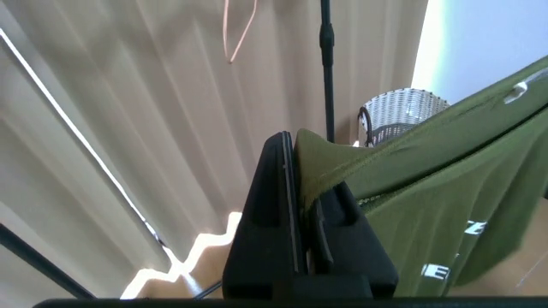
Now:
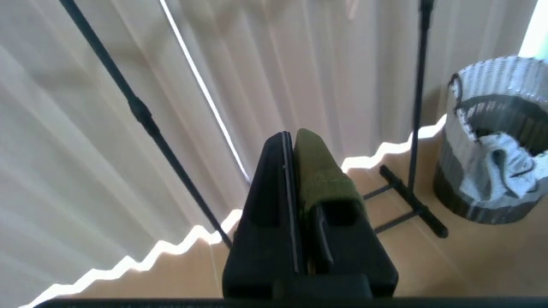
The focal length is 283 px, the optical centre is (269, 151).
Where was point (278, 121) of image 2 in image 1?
[184, 165]
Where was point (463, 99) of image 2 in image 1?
[373, 129]
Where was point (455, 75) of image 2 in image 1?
[363, 108]
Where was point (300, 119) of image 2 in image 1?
[212, 160]
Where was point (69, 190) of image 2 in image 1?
out of view
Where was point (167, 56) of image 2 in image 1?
[15, 96]
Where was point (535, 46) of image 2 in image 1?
[424, 81]
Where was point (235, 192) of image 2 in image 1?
[141, 250]
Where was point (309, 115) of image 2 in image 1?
[220, 154]
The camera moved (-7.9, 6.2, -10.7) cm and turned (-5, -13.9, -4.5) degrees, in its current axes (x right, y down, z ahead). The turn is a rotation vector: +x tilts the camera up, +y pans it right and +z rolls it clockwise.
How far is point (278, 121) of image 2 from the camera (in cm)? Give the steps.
In image 1: (184, 165)
Lens distortion: small
With the camera's turn undone = (184, 165) rotated by (5, 13.9, 4.5) degrees = (255, 136)
Parallax in x = 255 - 278 = -23 px
Pixels from centre = 255 - 269 = -14 px
Depth = (focal length * move right - pixels from centre * move ahead) / parallax = (283 * (-7.9) - (-14) * (-10.7)) / (-23) = (-2235.7 - 149.8) / (-23) = -2385.5 / (-23) = 103.7 cm
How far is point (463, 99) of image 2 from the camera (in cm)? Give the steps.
In image 1: (373, 129)
Lens distortion: small
With the camera's turn undone = (373, 129) rotated by (5, 13.9, 4.5) degrees = (465, 112)
Parallax in y = 112 - 99 = 13 px
Pixels from centre = 112 - 151 = -39 px
Depth = (focal length * move down - pixels from centre * move ahead) / parallax = (283 * 6.2 - (-39) * (-10.7)) / 13 = (1754.6 - 417.3) / 13 = 1337.3 / 13 = 102.9 cm
